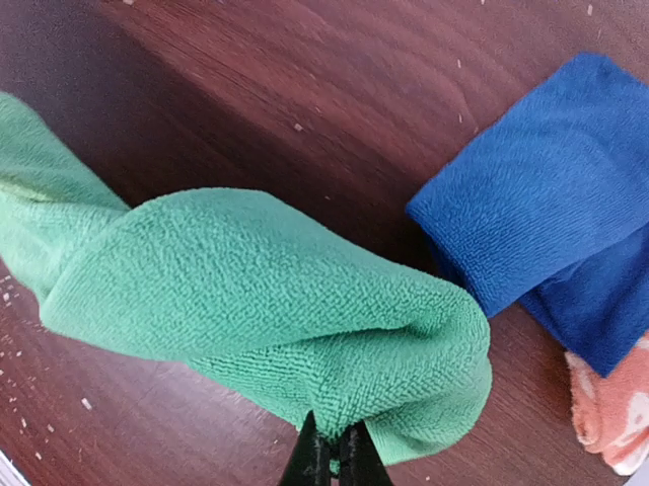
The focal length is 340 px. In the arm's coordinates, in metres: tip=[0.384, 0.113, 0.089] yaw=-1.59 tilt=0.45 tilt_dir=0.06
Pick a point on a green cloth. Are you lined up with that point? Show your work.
Green cloth: at (224, 282)
Spot straight below the gripper: (339, 356)
Error right in the image ≈ -0.029 m
Error up in the image ≈ 0.043 m
Image right, in the arm's axes = (cos(yaw), sin(yaw)) = (cos(-1.59), sin(-1.59)) = (-0.019, -1.000)
Image up, in the arm's axes = (-sin(yaw), cos(yaw)) = (1.000, -0.019)
Move = error right × image right + error up × image up = -0.029 × (-0.019, -1.000) + 0.043 × (1.000, -0.019) = (0.044, 0.028) m
Target = tip + move = (0.384, 0.113) + (0.044, 0.028) = (0.428, 0.141) m
Distance to move = √(0.044² + 0.028²) = 0.052 m
Lined up (within 0.02 m)? 0.052 ≥ 0.02, so no
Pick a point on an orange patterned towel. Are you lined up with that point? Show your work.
Orange patterned towel: at (609, 405)
Spot straight below the gripper: (339, 356)
Error right in the image ≈ 0.140 m
Error up in the image ≈ -0.031 m
Image right, in the arm's axes = (cos(yaw), sin(yaw)) = (cos(-1.59), sin(-1.59)) = (-0.019, -1.000)
Image up, in the arm's axes = (-sin(yaw), cos(yaw)) = (1.000, -0.019)
Move = error right × image right + error up × image up = 0.140 × (-0.019, -1.000) + (-0.031) × (1.000, -0.019) = (-0.034, -0.139) m
Target = tip + move = (0.384, 0.113) + (-0.034, -0.139) = (0.350, -0.026) m
Distance to move = √((-0.034)² + (-0.139)²) = 0.143 m
Lined up (within 0.02 m)? 0.143 ≥ 0.02, so no
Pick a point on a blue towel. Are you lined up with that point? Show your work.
Blue towel: at (534, 218)
Spot straight below the gripper: (339, 356)
Error right in the image ≈ 0.068 m
Error up in the image ≈ 0.061 m
Image right, in the arm's axes = (cos(yaw), sin(yaw)) = (cos(-1.59), sin(-1.59)) = (-0.019, -1.000)
Image up, in the arm's axes = (-sin(yaw), cos(yaw)) = (1.000, -0.019)
Move = error right × image right + error up × image up = 0.068 × (-0.019, -1.000) + 0.061 × (1.000, -0.019) = (0.060, -0.069) m
Target = tip + move = (0.384, 0.113) + (0.060, -0.069) = (0.444, 0.044) m
Distance to move = √(0.060² + (-0.069)²) = 0.091 m
Lined up (within 0.02 m)? 0.091 ≥ 0.02, so no
